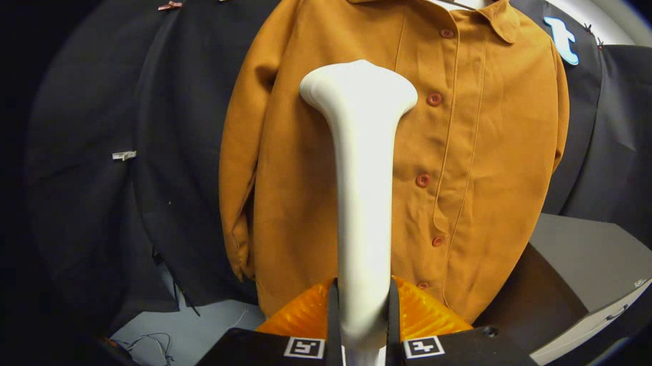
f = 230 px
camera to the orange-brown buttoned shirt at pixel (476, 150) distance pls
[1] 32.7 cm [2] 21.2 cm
2
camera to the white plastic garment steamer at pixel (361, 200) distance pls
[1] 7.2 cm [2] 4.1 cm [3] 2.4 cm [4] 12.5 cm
4
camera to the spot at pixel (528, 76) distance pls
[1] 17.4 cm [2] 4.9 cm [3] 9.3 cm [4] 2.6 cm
1
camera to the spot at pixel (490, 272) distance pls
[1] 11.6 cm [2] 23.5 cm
2
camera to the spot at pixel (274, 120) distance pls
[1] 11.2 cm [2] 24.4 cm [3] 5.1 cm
2
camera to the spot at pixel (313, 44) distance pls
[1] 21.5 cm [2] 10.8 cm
1
